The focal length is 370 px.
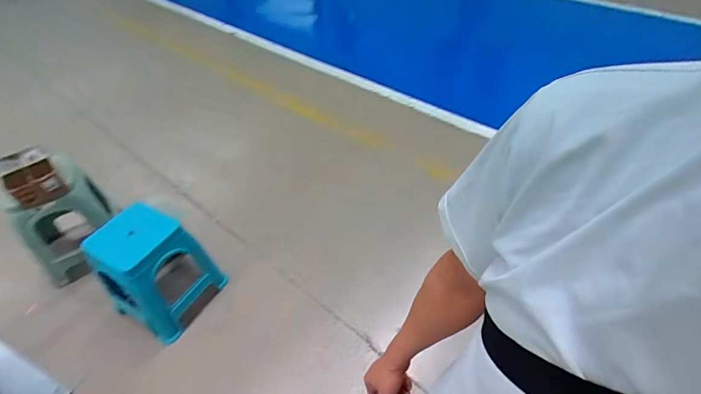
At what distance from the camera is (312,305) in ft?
5.221

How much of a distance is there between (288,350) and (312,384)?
16.2 cm

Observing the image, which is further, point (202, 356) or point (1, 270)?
point (1, 270)

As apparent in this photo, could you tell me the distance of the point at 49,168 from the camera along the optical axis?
1459 mm

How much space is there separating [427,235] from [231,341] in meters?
1.006

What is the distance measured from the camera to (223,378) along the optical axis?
4.652 ft

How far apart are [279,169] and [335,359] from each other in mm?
983

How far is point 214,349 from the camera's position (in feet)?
4.922

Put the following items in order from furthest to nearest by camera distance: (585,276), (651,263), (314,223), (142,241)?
(314,223), (142,241), (585,276), (651,263)

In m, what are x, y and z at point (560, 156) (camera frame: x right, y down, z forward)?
(0.137, -0.026, 0.241)

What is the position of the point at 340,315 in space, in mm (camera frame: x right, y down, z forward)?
(-43, 510, 1587)

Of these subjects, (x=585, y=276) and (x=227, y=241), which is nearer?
(x=585, y=276)

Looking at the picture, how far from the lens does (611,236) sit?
8.28 inches

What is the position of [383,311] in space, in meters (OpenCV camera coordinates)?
(0.144, 0.499, 1.610)

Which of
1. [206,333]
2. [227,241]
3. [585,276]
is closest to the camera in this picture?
[585,276]

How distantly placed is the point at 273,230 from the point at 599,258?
1.983 m

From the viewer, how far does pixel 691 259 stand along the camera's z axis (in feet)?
0.571

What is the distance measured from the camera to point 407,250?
1.784 metres

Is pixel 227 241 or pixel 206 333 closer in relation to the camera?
pixel 206 333

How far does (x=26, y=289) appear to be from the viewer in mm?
1680

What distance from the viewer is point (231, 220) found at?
6.741 feet

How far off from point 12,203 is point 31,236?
20.0 cm

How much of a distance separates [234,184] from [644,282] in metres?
1.953
